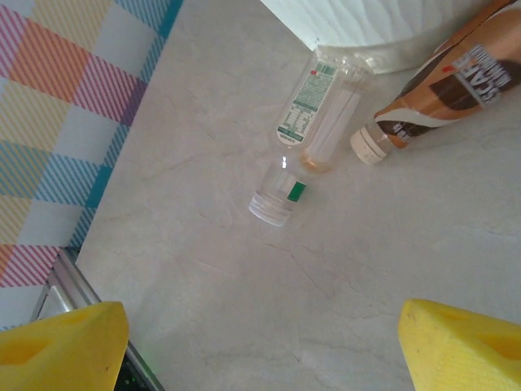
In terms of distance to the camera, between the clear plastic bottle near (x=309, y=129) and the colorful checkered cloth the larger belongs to the colorful checkered cloth.
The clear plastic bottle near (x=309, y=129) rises 6 centimetres from the counter.
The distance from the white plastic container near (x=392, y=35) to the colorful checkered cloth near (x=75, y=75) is 48 centimetres.
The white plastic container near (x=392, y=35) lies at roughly 24 centimetres from the camera.
